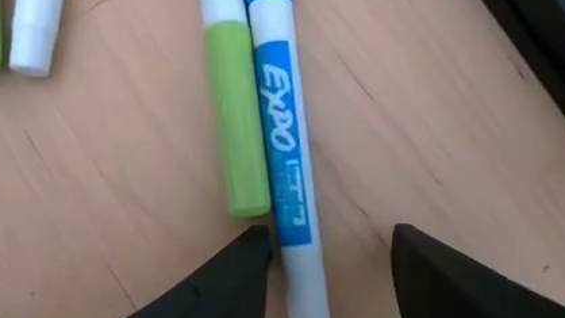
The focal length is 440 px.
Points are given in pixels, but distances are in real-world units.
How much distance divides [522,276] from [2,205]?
12.9cm

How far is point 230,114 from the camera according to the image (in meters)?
0.099

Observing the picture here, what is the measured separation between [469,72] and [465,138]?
18mm

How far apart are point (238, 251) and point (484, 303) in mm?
45

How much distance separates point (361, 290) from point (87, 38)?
92 millimetres

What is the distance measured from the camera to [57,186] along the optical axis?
102 mm

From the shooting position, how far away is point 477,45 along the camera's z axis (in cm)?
11.6

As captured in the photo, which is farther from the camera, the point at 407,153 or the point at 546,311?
the point at 407,153

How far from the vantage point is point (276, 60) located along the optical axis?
0.100 m

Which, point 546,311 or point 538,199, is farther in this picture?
point 538,199

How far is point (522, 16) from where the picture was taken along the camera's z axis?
11.2 cm

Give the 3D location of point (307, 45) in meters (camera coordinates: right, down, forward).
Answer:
(0.006, -0.029, 0.112)

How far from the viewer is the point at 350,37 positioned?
113 millimetres

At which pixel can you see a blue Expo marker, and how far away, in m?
(284,125), 0.099 m

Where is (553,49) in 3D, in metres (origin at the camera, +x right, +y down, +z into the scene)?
(0.069, -0.028, 0.109)

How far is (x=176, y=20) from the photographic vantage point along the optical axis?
109 mm

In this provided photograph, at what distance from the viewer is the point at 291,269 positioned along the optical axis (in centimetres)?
9.9
